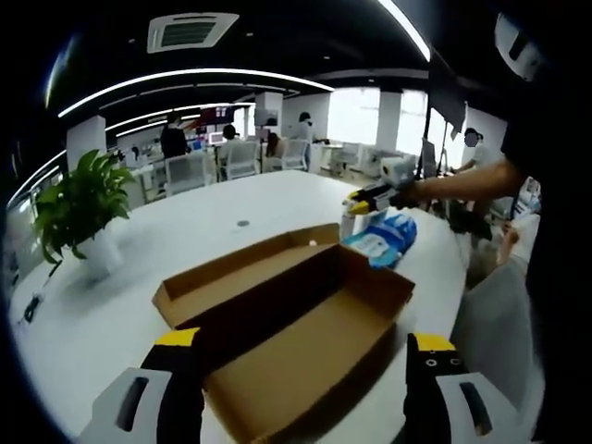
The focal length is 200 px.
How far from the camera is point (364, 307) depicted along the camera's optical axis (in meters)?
0.328

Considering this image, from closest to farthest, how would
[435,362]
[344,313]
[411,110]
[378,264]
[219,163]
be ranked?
1. [435,362]
2. [344,313]
3. [378,264]
4. [219,163]
5. [411,110]

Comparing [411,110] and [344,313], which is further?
[411,110]

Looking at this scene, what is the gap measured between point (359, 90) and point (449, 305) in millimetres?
5420

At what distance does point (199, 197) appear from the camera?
0.804 m

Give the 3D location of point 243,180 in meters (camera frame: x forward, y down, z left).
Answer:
(1.046, -0.353, 0.361)

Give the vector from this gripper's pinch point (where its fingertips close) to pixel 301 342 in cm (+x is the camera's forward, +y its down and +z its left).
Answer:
(14.0, 9.9, 0.5)

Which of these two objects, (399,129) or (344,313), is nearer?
(344,313)

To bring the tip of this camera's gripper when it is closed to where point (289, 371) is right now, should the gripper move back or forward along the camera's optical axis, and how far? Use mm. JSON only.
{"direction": "forward", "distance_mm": 99}

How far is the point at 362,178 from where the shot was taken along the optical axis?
4.225m

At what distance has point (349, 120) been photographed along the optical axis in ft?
14.272

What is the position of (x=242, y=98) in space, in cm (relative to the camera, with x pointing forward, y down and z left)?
(501.7, -484.6, 214.4)

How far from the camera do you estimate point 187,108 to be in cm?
426.1

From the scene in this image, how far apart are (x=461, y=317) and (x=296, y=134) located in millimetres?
3617

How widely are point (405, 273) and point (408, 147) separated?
4481mm

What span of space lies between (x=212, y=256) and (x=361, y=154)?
4.479m

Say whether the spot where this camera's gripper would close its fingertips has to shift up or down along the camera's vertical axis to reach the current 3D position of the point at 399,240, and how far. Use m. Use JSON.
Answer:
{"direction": "up", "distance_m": 0.056}

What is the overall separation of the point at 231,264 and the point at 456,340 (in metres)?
0.477

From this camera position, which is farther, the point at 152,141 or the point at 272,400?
the point at 152,141

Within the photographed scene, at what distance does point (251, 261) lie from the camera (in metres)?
0.399

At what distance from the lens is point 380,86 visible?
3379 millimetres

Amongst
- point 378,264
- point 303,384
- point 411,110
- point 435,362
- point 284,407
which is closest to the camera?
point 435,362

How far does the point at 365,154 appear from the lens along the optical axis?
4240mm

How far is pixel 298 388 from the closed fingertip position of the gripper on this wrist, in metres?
0.158

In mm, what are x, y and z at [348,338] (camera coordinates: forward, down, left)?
(273, 149, -65)

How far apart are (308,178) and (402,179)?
0.779m

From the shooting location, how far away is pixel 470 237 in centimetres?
60.8
